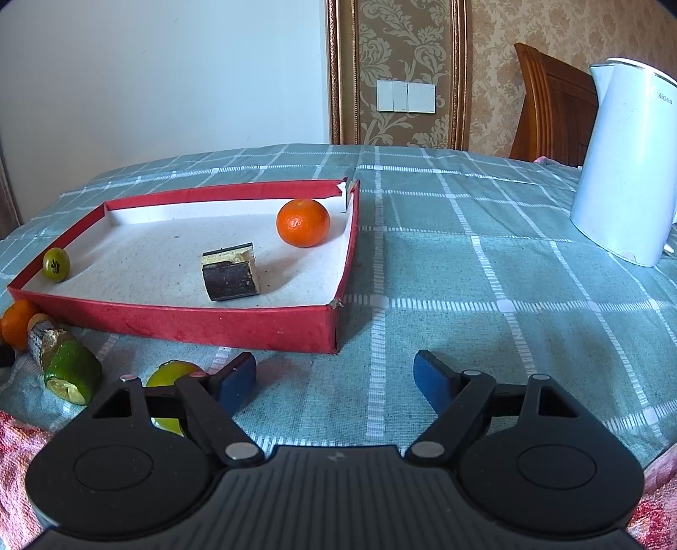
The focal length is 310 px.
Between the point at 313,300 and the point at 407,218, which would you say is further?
the point at 407,218

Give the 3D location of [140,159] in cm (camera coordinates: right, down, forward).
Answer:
(-61.0, -38.3, 79.8)

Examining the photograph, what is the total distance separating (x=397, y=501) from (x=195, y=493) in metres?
0.034

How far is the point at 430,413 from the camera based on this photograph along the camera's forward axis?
14.0 centimetres

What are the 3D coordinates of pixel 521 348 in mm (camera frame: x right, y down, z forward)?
(114, 41, 167)

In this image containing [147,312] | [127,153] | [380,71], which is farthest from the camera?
[127,153]

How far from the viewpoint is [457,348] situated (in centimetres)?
17.2

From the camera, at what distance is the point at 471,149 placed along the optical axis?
920 millimetres

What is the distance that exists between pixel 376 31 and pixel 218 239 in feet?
2.445

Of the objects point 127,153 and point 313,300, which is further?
point 127,153

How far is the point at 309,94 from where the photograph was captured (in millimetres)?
791

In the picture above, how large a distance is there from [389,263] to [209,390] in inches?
7.08

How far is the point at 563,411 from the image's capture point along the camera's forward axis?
66 mm

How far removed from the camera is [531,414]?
6.4 cm

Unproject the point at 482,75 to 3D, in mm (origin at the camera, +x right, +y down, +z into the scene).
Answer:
(466, -659, 773)

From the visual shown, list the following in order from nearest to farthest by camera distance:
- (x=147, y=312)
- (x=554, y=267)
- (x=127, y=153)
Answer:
(x=147, y=312) < (x=554, y=267) < (x=127, y=153)

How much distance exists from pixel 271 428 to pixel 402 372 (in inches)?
2.90

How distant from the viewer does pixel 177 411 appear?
0.084 m

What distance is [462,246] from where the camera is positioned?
26.6 centimetres

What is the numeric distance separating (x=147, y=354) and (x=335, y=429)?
0.125 meters

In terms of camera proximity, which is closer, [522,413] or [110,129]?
[522,413]

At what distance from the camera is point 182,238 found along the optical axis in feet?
0.938

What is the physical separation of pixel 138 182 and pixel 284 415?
56.7 cm
